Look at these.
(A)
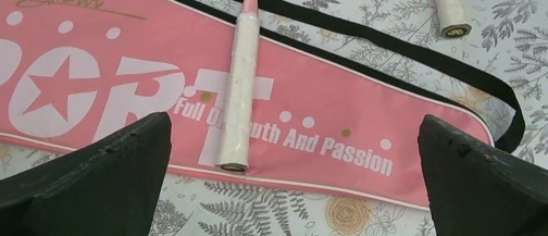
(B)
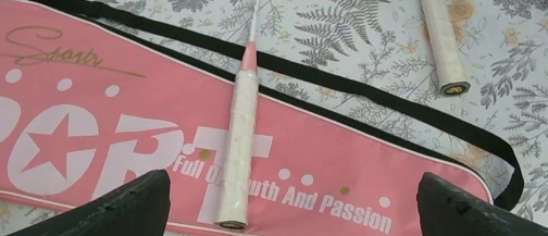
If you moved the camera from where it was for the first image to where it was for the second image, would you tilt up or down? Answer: Up.
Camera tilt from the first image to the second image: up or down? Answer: Up.
